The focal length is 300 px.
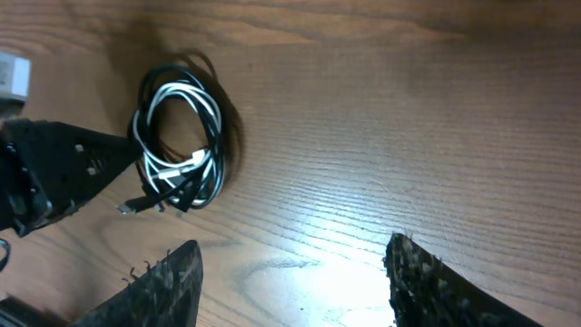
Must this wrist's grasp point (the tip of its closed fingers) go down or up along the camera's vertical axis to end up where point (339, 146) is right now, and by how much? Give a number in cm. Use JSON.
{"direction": "up", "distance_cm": 4.7}

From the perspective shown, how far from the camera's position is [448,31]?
0.192 m

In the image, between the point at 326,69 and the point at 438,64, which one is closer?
the point at 438,64

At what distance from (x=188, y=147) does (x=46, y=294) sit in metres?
0.364

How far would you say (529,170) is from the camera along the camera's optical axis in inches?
7.20

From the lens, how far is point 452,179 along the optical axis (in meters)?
0.201

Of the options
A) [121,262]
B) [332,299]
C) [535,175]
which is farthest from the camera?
[121,262]

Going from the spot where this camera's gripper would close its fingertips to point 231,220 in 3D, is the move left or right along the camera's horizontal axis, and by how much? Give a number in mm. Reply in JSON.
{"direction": "left", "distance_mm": 54}

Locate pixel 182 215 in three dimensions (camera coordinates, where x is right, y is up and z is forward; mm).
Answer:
(-108, -55, 303)

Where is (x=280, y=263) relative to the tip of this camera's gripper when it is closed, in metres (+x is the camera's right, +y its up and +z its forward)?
(-0.006, -0.056, 0.169)

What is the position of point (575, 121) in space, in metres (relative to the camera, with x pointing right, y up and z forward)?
(0.169, 0.024, 0.172)

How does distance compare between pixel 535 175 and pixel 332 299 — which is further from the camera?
pixel 332 299

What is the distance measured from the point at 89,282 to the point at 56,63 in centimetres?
28.2

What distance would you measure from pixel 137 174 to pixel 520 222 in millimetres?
344

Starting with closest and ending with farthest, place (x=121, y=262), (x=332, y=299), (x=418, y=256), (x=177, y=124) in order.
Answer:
(x=418, y=256) < (x=332, y=299) < (x=177, y=124) < (x=121, y=262)

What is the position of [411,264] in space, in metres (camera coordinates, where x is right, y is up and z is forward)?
(0.033, -0.027, 0.078)

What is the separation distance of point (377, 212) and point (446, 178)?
5.4 centimetres

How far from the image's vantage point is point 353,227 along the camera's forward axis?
0.233 meters

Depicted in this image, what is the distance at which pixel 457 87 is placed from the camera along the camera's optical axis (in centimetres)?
19.4

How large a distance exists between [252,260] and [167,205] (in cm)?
11.1

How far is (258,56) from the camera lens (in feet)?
0.815

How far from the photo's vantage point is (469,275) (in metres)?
0.203

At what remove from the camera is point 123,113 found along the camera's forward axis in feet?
1.051

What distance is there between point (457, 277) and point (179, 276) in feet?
0.227

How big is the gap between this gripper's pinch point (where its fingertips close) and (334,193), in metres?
0.146

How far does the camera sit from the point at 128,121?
31.8 centimetres
